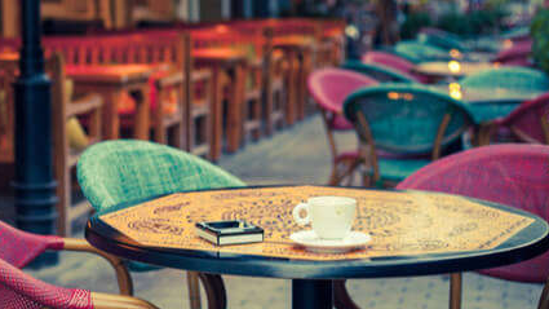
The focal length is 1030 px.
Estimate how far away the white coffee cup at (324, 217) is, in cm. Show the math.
Opposite edges: (292, 215), (355, 215)
Real size ≈ 11.8 cm
Size in the image = 355 - 292 = 63 px
Distance from the camera = focal length * real size / size in the image = 1030 * 11.8 / 63 = 192.9 cm
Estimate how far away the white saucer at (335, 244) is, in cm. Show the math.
Opposite edges: (288, 239), (372, 241)
Real size ≈ 15.6 cm
Size in the image = sqrt((372 - 288)^2 + (241 - 239)^2) = 84 px
Distance from the camera = focal length * real size / size in the image = 1030 * 15.6 / 84 = 191.3 cm
